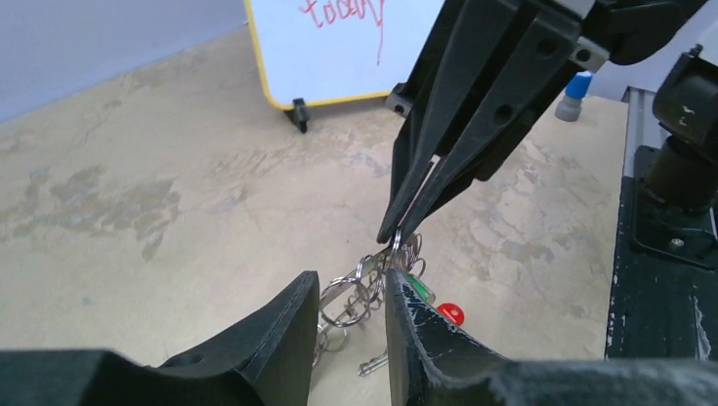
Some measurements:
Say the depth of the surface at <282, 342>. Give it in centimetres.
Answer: 8.4 cm
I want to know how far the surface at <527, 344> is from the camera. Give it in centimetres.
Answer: 30.9 cm
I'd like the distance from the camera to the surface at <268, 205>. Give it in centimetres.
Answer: 42.4 cm
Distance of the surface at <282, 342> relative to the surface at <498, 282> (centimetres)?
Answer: 30.5 cm
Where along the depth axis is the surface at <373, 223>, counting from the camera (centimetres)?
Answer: 40.7 cm
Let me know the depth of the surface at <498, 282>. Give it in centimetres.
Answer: 35.4 cm
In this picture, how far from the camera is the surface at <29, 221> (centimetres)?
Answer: 39.8 cm
